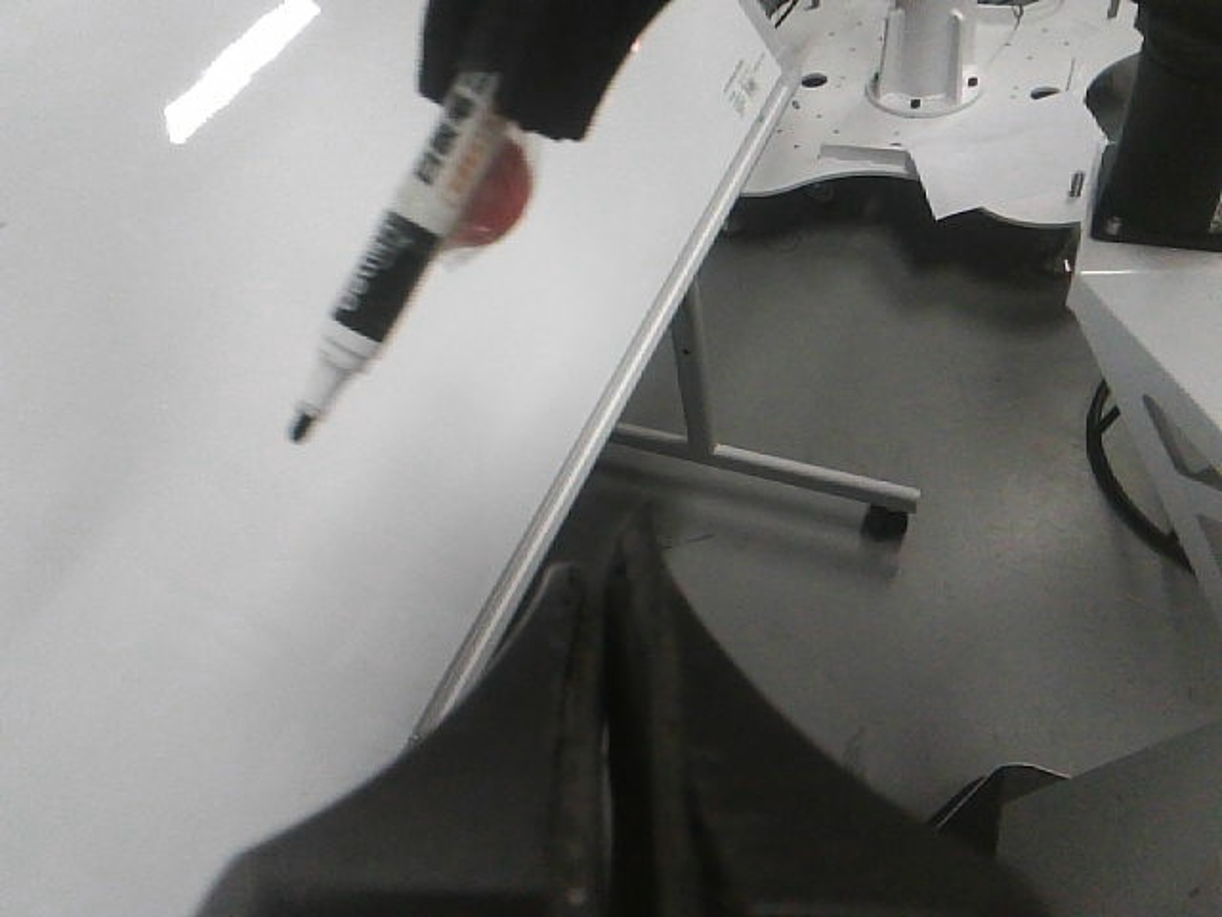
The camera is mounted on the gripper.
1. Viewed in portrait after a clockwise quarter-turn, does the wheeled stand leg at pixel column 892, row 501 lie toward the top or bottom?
bottom
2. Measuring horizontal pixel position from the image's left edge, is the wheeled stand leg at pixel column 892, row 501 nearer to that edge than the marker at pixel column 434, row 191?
no
